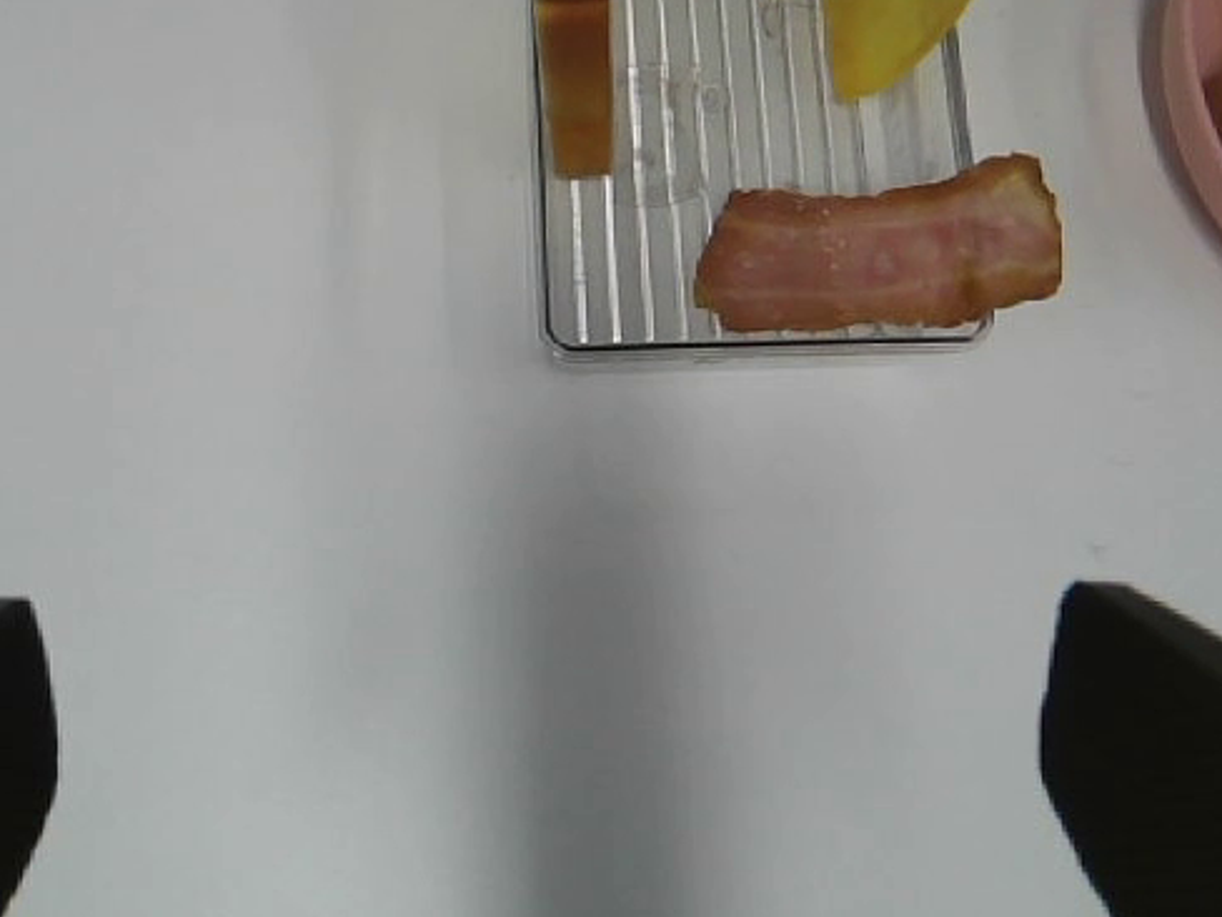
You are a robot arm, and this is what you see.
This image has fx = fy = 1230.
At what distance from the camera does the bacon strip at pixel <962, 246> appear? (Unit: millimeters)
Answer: Its depth is about 368 millimeters.
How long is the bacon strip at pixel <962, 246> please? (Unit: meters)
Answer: 0.113 meters, roughly.
